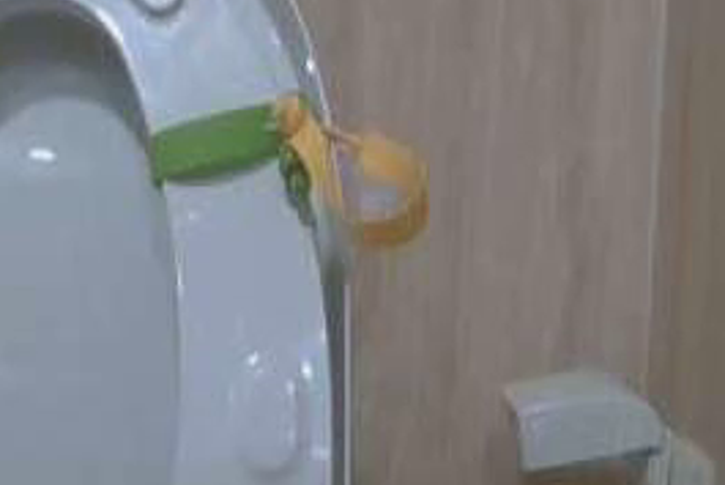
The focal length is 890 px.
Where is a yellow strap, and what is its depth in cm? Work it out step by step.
Location: (395, 165)
Edges: (299, 97), (417, 230)
Size in pixels = √((417 − 299)² + (230 − 97)²) = 178 px
Real size ≈ 8.9 cm
Distance = focal length × real size ÷ size in pixels = 890 × 8.9 ÷ 178 = 44.5 cm
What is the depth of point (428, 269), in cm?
82.1
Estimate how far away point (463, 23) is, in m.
0.830
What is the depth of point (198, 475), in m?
0.451
